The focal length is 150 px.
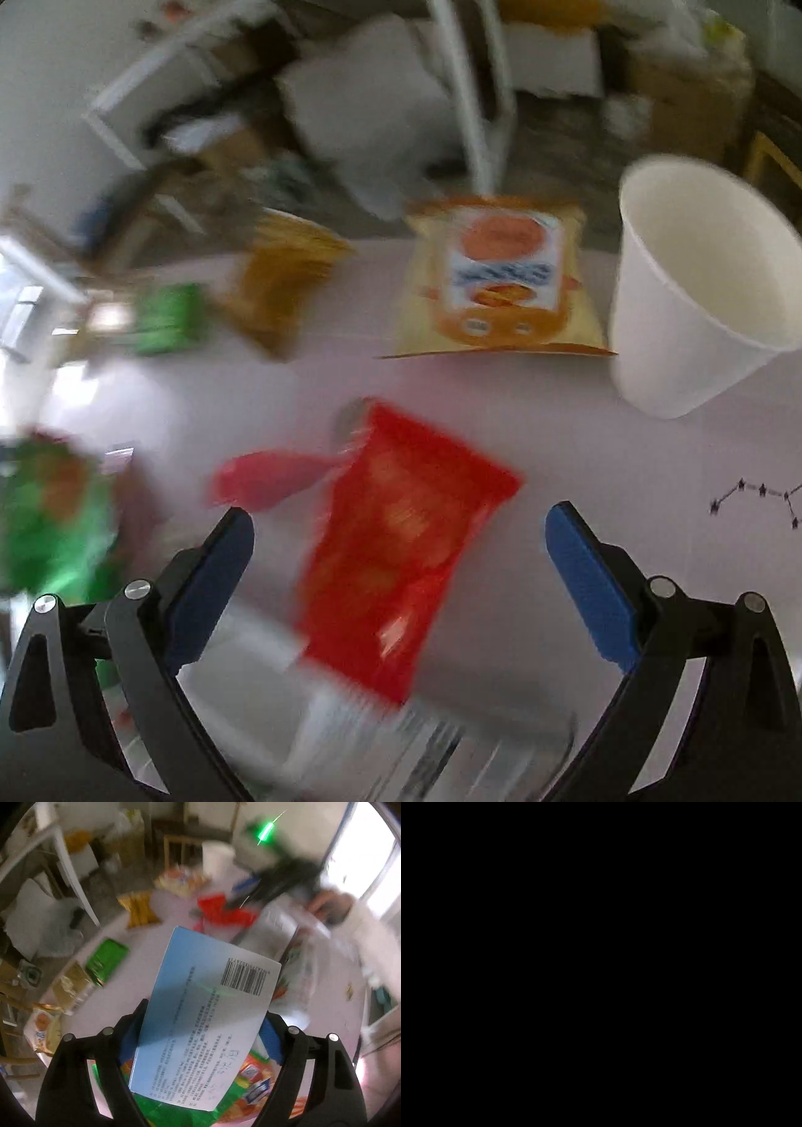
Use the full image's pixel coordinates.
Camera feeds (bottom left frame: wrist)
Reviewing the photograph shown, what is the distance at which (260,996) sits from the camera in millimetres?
85

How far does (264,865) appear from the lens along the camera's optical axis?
3.752 ft

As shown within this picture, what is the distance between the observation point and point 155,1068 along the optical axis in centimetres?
7.7

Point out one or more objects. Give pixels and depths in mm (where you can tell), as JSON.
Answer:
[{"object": "blue box", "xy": [208, 1017], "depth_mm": 82}, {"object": "colourful wrapper", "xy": [238, 1095]}]

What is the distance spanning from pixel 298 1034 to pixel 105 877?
1534mm

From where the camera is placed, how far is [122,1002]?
0.197 meters

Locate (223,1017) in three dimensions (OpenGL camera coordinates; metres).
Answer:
(0.013, -0.031, -0.082)

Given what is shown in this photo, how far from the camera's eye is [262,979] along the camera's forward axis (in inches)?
3.38

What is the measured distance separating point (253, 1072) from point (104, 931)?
0.324 metres

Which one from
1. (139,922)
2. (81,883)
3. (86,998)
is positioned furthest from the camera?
(81,883)

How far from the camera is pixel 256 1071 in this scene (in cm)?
14.8

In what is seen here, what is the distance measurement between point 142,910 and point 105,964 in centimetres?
11.5

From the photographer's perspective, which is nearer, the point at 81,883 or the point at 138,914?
the point at 138,914

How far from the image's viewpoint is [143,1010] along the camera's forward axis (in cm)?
9.2

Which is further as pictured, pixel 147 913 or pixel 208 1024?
pixel 147 913

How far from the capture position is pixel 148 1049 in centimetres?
7.7

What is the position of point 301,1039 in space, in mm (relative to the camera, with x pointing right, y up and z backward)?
(53, -41, -61)

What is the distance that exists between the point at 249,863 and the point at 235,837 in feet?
0.993
